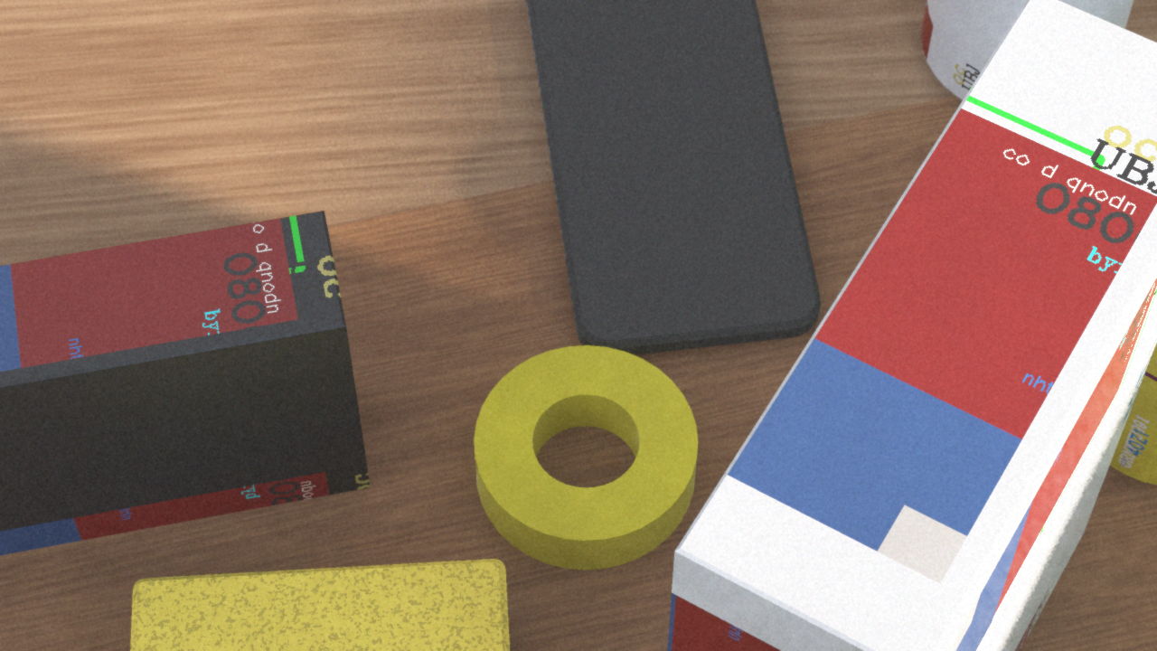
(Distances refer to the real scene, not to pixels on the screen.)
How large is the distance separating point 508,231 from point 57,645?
0.20 meters

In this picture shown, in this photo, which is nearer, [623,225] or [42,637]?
[42,637]

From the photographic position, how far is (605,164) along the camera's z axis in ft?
2.59

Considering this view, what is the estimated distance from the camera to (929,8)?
31.60 inches

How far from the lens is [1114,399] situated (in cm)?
58.8

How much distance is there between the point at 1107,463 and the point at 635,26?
23.7 cm

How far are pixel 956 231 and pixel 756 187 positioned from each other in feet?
0.88

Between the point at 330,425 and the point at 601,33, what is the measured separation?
0.19 meters

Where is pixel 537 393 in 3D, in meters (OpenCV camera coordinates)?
(-0.012, 0.021, 0.730)

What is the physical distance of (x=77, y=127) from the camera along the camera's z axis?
80.9 cm

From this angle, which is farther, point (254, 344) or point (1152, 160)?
point (254, 344)

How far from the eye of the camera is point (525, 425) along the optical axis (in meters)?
0.72

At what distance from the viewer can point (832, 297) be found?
772mm

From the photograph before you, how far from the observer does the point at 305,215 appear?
676mm

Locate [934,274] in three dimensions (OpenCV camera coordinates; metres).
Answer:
(0.076, -0.011, 0.514)

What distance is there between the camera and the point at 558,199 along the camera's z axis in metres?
0.78

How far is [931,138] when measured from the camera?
80.6cm

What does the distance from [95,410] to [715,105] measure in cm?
24.5

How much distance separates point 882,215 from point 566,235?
0.10 metres

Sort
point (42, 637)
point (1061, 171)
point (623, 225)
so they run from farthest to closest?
point (623, 225) → point (42, 637) → point (1061, 171)

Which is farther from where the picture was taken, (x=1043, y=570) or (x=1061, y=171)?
(x=1043, y=570)

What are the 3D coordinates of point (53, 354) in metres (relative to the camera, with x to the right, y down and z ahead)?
(-0.141, 0.008, 0.651)

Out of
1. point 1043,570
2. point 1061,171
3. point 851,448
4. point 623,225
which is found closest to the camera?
point 851,448
